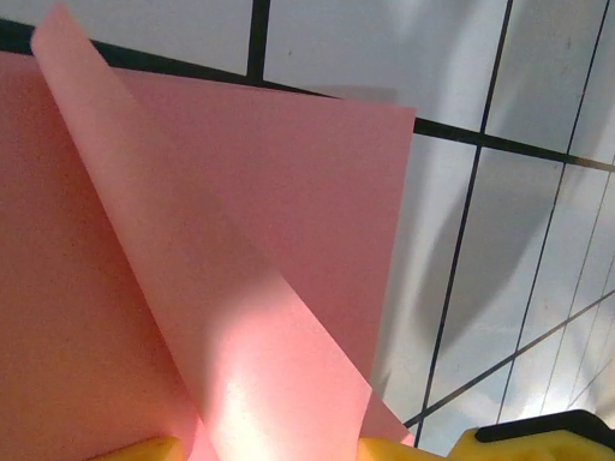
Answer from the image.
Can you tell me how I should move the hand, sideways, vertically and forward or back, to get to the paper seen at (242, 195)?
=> left 5 mm, up 48 mm, forward 18 mm
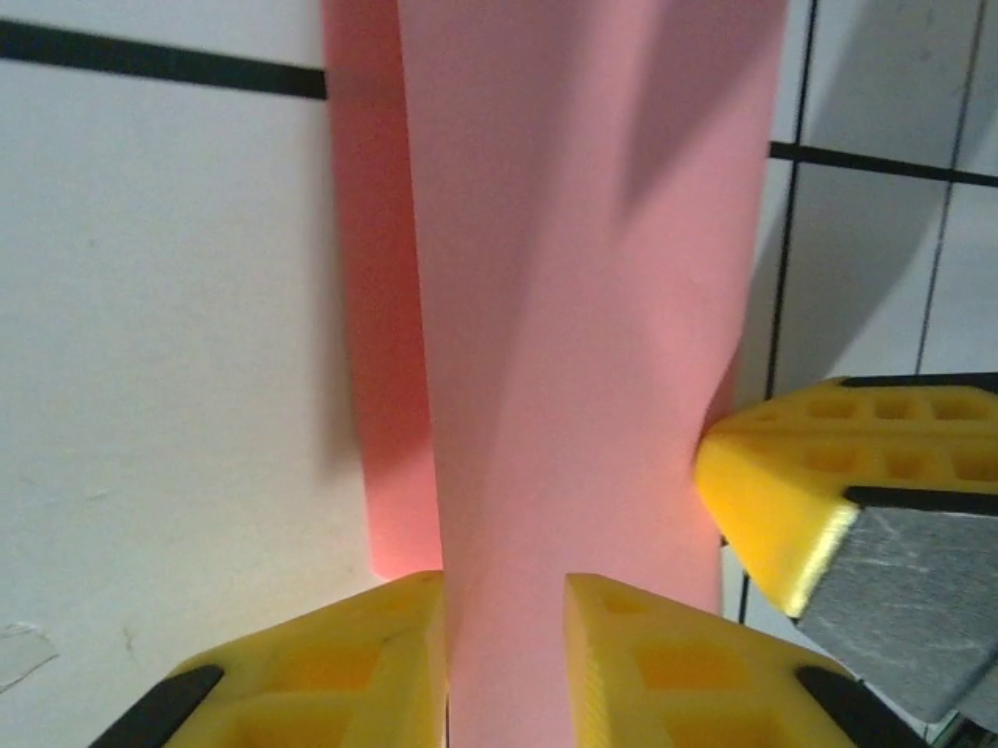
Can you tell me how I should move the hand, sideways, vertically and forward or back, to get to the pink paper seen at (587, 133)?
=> right 15 mm, up 63 mm, forward 49 mm
